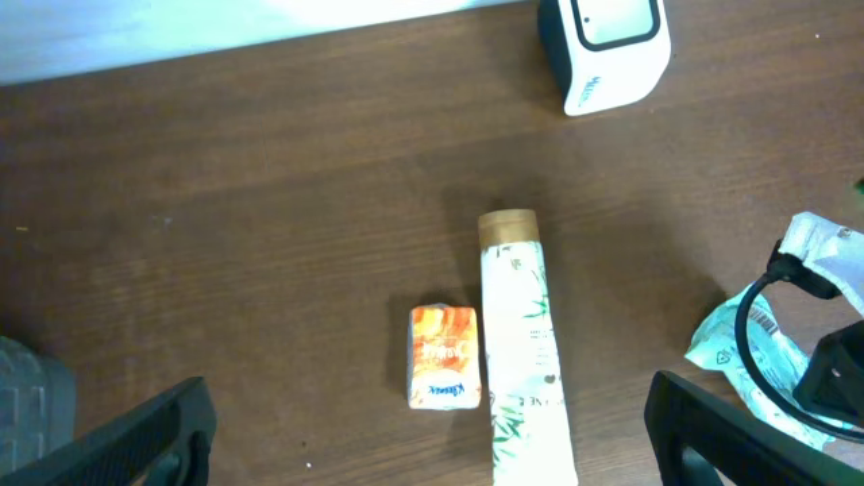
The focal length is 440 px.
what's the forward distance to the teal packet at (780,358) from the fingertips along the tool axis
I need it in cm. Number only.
18.7

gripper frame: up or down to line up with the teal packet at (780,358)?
down

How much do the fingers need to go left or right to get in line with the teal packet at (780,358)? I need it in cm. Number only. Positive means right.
26.3

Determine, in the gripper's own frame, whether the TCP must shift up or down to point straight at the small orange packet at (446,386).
down

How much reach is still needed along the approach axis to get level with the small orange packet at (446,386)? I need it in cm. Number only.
18.1

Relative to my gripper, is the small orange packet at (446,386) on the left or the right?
right

